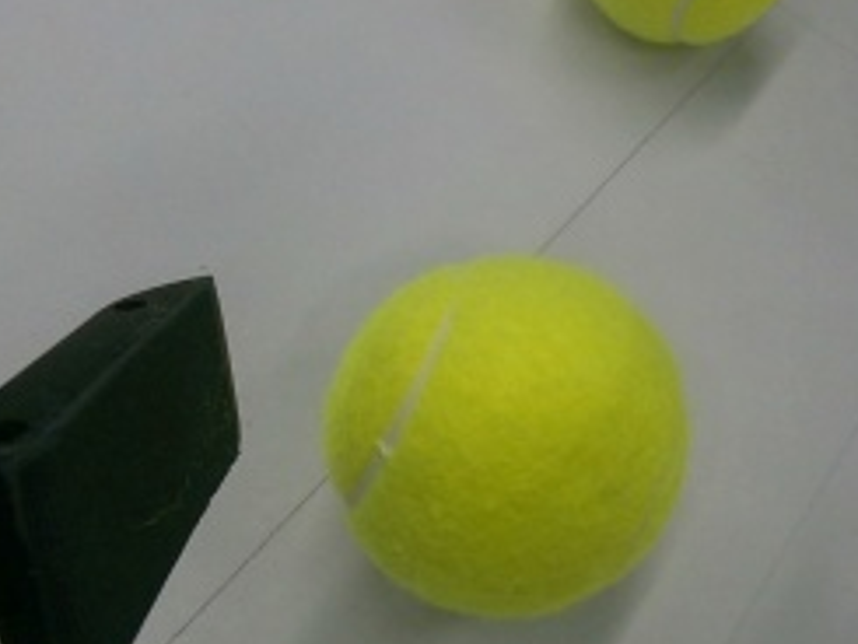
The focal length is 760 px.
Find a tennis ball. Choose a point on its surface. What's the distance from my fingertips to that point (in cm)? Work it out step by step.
Where the fingertips would meet: pixel (551, 348), depth: about 10.8 cm
Tennis ball: pixel (506, 428), depth: about 11.3 cm
Forward = object depth - fingertip depth = 11.3 - 10.8 = 0.5 cm
Right of the fingertips: about -0.6 cm
Down from the fingertips: about 1.2 cm
Distance = sqrt(forward^2 + right^2 + down^2) = sqrt(0.5^2 + (-0.6)^2 + 1.2^2) = 1.4 cm
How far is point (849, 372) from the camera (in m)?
0.199
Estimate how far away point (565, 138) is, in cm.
21.3
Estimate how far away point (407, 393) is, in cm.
11.5
